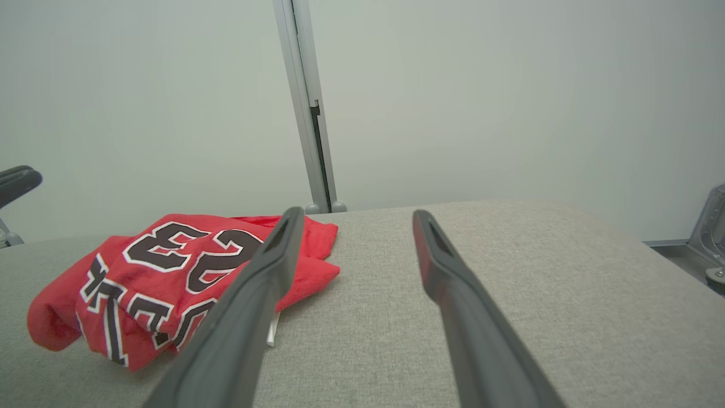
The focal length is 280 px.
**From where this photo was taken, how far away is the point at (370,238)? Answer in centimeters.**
About 35.2 cm from the camera.

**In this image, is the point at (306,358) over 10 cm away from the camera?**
Yep

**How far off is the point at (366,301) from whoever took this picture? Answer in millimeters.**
Depth: 253 mm.

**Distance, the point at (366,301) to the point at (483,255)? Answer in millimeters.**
Roughly 140 mm.

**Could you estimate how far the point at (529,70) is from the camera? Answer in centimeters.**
About 58.8 cm from the camera.

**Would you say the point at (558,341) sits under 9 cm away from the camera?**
Nope

